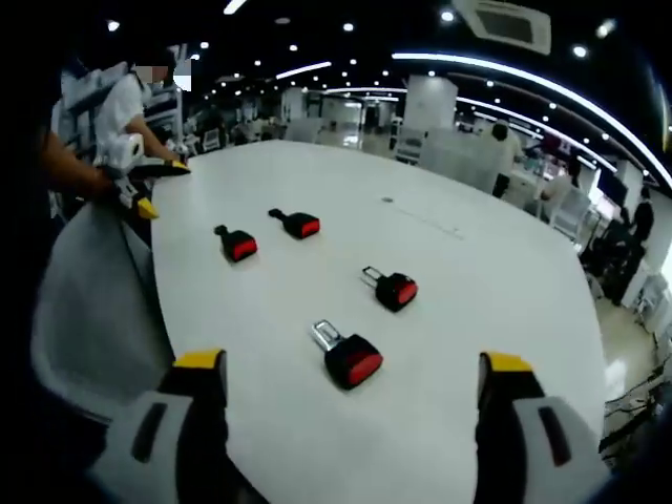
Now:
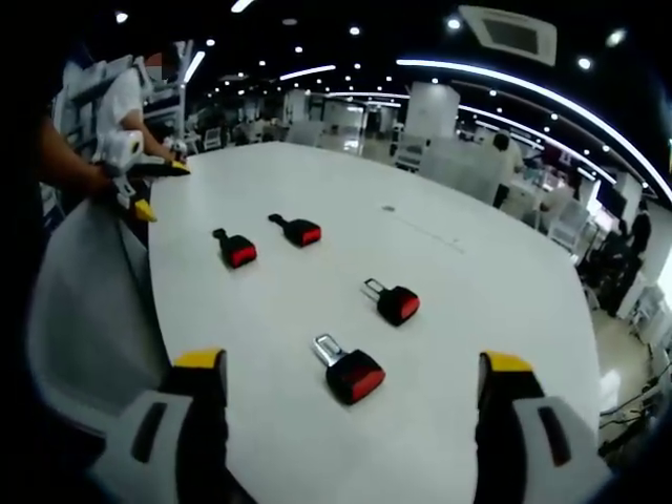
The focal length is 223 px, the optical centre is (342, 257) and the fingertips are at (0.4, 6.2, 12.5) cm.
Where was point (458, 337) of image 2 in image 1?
[457, 322]
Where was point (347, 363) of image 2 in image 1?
[344, 348]
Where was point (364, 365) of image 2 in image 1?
[362, 350]
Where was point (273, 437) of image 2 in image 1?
[272, 426]
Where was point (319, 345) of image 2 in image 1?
[318, 331]
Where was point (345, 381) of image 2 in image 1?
[344, 365]
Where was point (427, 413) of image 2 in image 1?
[427, 397]
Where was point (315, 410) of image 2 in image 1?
[314, 396]
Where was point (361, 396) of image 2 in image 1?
[360, 380]
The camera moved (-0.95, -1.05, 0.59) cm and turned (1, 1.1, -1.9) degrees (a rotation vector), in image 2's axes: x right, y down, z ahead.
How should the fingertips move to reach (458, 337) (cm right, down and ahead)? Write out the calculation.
In image 1: (457, 322)
Lens distortion: too large to triangulate
Depth by eye ≈ 27.0 cm
Right of the camera ≈ 16.3 cm
Down from the camera ≈ 11.4 cm
Offset = (right, down, depth) - fingertips = (16.3, 11.4, 27.0) - (0.4, 6.2, 12.5) = (15.9, 5.2, 14.5) cm
Between the fingers? no
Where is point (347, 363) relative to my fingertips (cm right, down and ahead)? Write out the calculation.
In image 1: (344, 348)
Lens distortion: small
Without the rotation = (344, 348) rotated by (-1, -1.1, 1.9) degrees = (337, 353)
Shift in x = 337 - 347 = -10 px
Pixels from centre = 337 - 342 = -5 px
Depth = (focal length * move right - pixels from centre * move ahead) / shift = (223 * (-0.95) - (-5) * 0.59) / (-10) = (-211.85 - (-2.95)) / (-10) = -208.9 / (-10) = 20.9 cm
Right of the camera ≈ 0.4 cm
Down from the camera ≈ 10.9 cm
Offset = (right, down, depth) - fingertips = (0.4, 10.9, 20.9) - (0.4, 6.2, 12.5) = (0.0, 4.7, 8.4) cm
Between the fingers? no
